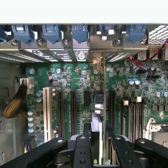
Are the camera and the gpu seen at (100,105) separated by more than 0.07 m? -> Yep.
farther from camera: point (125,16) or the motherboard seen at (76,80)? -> The motherboard seen at (76,80) is farther.
